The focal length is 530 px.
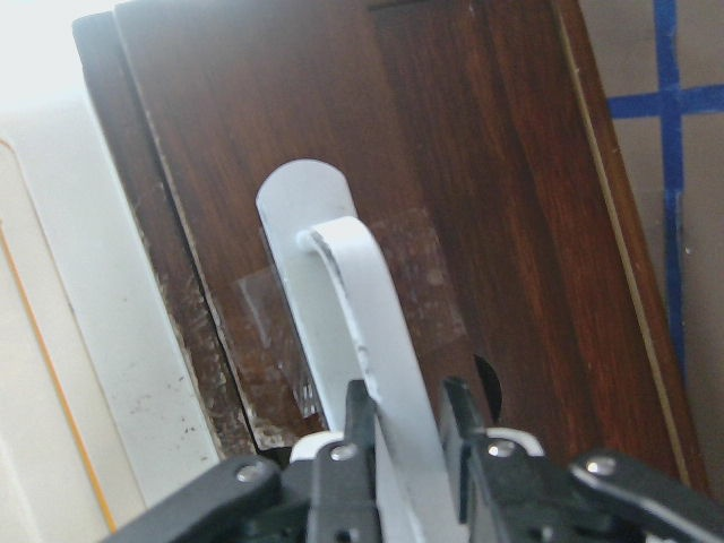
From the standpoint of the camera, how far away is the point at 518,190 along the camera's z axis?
227mm

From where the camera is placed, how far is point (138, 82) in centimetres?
17.7

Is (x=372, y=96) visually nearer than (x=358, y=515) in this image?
No

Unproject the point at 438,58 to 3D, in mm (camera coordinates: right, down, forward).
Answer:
(28, -87, 217)

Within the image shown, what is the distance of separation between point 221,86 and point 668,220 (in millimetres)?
188

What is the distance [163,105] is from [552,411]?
0.647ft

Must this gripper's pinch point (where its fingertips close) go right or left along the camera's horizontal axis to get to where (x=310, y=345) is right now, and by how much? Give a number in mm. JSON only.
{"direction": "left", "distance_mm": 30}

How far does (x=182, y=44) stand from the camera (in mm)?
179

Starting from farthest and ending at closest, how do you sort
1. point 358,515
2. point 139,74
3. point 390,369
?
point 139,74 → point 390,369 → point 358,515

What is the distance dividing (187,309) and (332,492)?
120 millimetres

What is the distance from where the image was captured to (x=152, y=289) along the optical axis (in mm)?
191

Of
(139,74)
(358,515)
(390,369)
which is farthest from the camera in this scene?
(139,74)

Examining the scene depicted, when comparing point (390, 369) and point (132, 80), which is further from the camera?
point (132, 80)

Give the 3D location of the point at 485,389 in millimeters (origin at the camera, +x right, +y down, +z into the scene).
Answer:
(48, 51, 224)

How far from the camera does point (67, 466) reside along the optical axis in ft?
0.60

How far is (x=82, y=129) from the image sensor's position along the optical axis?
0.18 meters

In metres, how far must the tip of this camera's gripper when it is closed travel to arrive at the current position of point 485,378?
0.07

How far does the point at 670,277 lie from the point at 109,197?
232mm

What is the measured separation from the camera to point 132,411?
189 millimetres

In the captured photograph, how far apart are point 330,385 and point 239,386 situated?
42mm

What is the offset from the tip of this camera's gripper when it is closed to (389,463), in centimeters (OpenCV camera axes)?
(-0.6, 1.4, -1.7)

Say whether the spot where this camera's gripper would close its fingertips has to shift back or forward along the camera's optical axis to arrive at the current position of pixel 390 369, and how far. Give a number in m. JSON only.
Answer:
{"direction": "back", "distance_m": 0.020}

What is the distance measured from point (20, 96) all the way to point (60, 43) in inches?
0.91

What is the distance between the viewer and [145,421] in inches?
7.50

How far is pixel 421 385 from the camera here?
0.465 feet

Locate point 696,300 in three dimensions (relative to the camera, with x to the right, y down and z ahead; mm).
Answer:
(141, 13, 228)

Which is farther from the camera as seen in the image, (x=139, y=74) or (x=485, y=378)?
(x=485, y=378)
